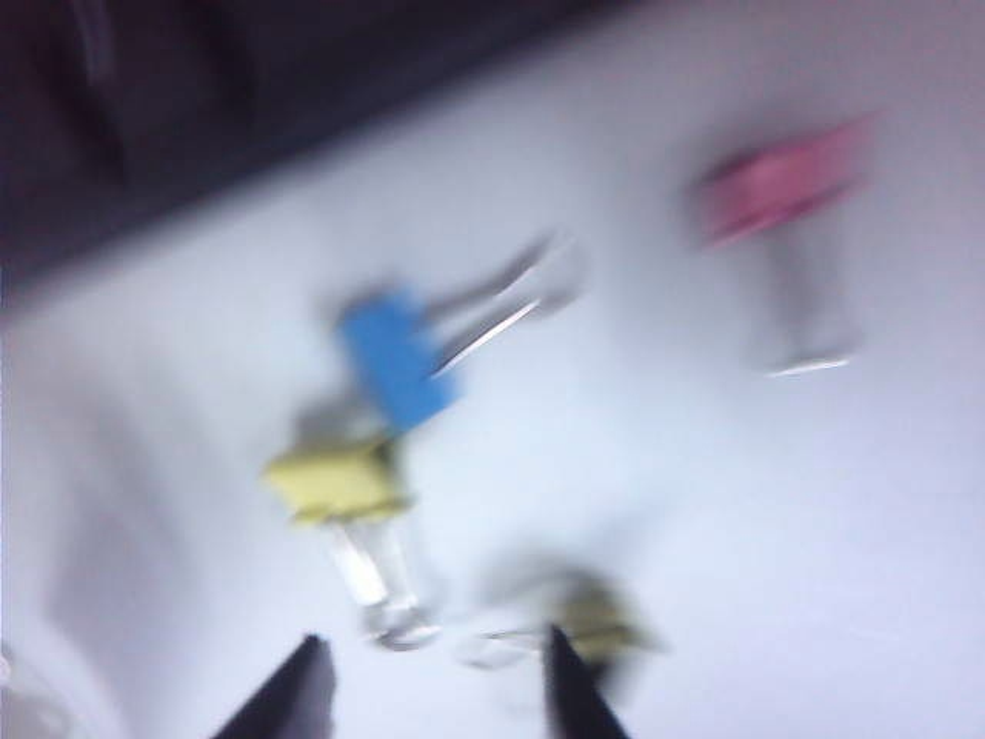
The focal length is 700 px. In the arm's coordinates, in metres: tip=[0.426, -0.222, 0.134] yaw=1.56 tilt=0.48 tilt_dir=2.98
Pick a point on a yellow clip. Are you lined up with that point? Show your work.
Yellow clip: pixel (347, 481)
Spot straight below the gripper: (441, 547)
Offset right in the picture: about -0.016 m
Offset up in the picture: about 0.017 m
Picture right, in the arm's axes = (cos(yaw), sin(yaw)) = (cos(1.56), sin(1.56)) = (0.011, 1.000)
Picture up, in the arm's axes = (-sin(yaw), cos(yaw)) = (-1.000, 0.011)
Move = offset right * picture right + offset up * picture up = -0.016 * (0.011, 1.000) + 0.017 * (-1.000, 0.011) = (-0.017, -0.016) m
Goal = tip + move = (0.426, -0.222) + (-0.017, -0.016) = (0.409, -0.238) m
Distance to move = sqrt((-0.017)^2 + (-0.016)^2) = 0.023 m
Lined up (within 0.02 m)? 0.023 >= 0.02, so no
